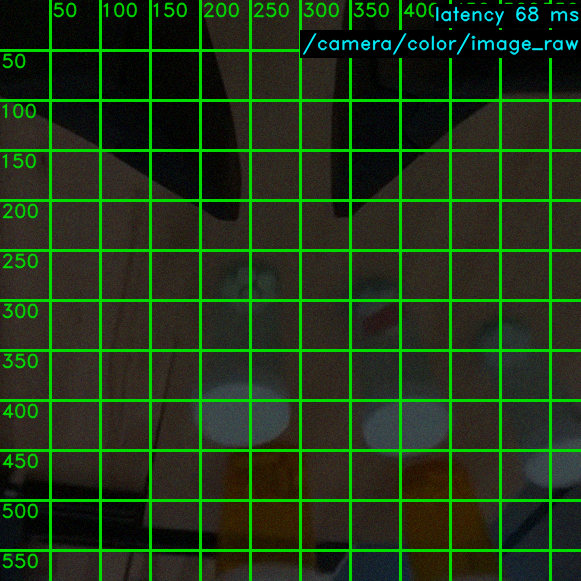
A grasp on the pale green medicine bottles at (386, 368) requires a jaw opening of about 22 mm.
